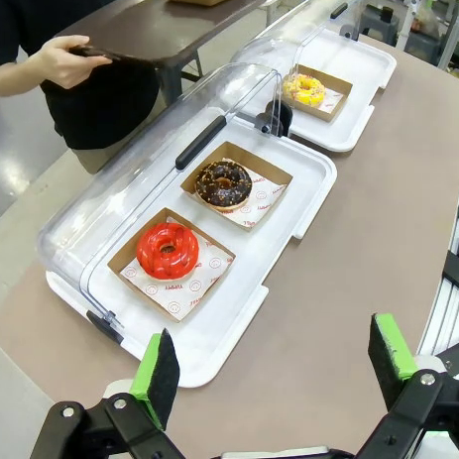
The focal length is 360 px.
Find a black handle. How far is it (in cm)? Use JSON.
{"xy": [216, 126], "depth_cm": 41.7}
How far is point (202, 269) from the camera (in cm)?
52.7
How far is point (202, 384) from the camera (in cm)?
42.8
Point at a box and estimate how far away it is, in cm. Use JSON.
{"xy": [331, 82], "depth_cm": 75.9}
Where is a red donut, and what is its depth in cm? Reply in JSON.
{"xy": [168, 248], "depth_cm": 51.8}
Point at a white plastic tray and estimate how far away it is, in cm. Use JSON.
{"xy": [205, 337], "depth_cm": 47.6}
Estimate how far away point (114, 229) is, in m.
0.366
